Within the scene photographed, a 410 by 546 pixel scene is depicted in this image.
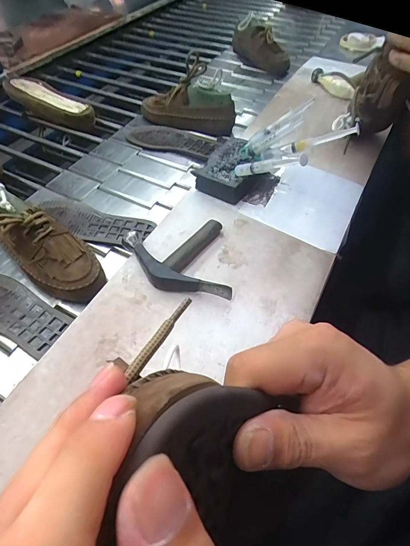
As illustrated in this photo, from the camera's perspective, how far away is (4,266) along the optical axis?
0.53m

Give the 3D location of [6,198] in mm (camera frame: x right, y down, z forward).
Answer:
(-277, -104, 460)

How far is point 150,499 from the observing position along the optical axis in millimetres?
83

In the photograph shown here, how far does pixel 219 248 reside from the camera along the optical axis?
1.524 ft

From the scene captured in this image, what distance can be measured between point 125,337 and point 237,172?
29.7 centimetres

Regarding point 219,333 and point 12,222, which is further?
point 12,222

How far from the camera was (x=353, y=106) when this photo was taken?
1.800 ft

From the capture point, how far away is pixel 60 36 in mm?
1073

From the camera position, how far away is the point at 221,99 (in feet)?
2.28

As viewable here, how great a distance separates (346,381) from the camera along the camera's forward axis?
0.15 metres

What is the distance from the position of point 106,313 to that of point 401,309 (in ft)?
2.62

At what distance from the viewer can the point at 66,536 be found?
0.230ft

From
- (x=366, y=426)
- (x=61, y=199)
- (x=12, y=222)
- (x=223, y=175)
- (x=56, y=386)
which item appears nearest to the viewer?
(x=366, y=426)

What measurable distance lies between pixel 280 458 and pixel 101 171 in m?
0.65

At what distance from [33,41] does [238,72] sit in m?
0.68

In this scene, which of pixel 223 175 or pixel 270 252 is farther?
pixel 223 175

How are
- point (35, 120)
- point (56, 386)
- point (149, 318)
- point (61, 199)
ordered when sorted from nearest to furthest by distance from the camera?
point (56, 386) → point (149, 318) → point (61, 199) → point (35, 120)

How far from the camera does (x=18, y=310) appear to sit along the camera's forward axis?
46.4 centimetres

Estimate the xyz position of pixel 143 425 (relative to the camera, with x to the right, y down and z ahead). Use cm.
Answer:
(-2.0, 4.9, 10.6)

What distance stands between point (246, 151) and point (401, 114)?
307mm

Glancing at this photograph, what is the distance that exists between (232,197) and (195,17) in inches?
51.39

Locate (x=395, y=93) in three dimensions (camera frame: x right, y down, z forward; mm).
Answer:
(291, -274, 503)

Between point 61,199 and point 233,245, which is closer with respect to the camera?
point 233,245
